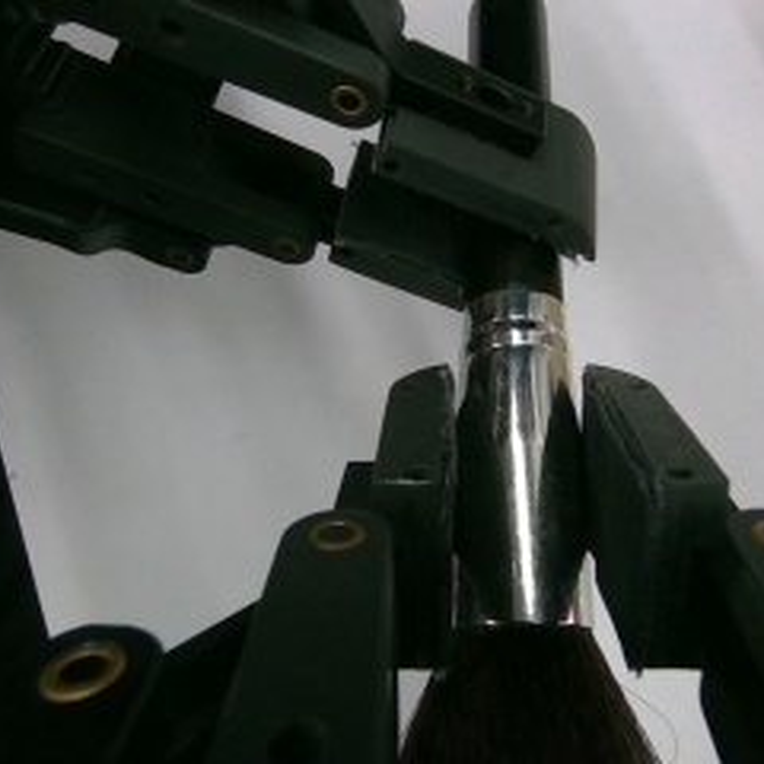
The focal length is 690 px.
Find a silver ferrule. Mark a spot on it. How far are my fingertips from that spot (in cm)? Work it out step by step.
Where the fingertips would meet: pixel (511, 421), depth ≈ 11.2 cm
Silver ferrule: pixel (517, 517), depth ≈ 8.1 cm
Ahead = object depth - fingertip depth = 8.1 - 11.2 = -3.1 cm
Right of the fingertips ≈ -0.2 cm
Down from the fingertips ≈ 0.9 cm
Total distance = sqrt(ahead^2 + right^2 + down^2) = sqrt((-3.1)^2 + (-0.2)^2 + 0.9^2) = 3.2 cm
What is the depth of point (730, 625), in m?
0.06
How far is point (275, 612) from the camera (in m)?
0.06
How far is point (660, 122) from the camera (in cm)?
22.1
